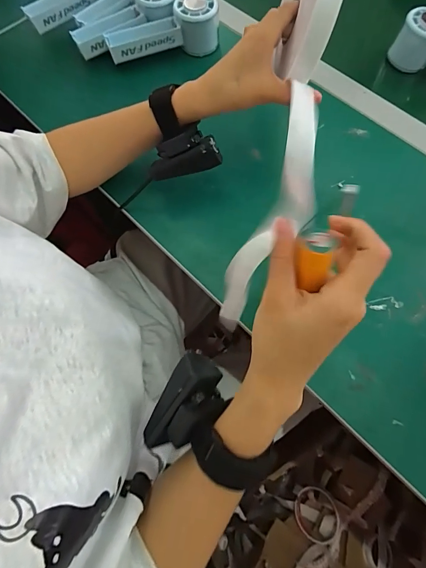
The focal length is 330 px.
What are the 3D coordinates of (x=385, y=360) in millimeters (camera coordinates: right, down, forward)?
(164, 66, 323)

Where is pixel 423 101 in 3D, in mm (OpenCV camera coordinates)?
(321, -279, 441)

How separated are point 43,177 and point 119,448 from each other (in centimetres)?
24.8

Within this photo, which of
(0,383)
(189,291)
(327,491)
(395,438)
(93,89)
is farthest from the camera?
(327,491)

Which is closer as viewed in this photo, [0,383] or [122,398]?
[0,383]

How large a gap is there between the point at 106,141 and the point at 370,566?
84.6cm

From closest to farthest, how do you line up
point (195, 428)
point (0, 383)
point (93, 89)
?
1. point (0, 383)
2. point (195, 428)
3. point (93, 89)

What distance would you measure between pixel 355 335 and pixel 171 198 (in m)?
0.242

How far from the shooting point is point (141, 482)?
295 millimetres

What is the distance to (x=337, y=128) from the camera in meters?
0.378

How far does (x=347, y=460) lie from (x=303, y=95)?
2.367 ft

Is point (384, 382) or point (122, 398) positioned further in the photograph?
point (384, 382)

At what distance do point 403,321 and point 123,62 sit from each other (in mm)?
460

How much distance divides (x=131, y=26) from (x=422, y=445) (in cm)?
56.3

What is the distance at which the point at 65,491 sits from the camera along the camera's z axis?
214 millimetres

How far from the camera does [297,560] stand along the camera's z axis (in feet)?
2.345

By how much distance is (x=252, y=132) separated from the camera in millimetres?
383

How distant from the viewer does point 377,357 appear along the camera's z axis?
0.325 metres

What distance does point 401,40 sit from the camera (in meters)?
0.372

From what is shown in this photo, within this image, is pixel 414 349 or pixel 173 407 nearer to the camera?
pixel 173 407

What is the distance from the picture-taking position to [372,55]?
66.4 cm

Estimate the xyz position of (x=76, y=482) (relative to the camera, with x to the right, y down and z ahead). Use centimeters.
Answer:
(-7.5, 10.6, 22.1)

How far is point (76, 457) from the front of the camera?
229 mm
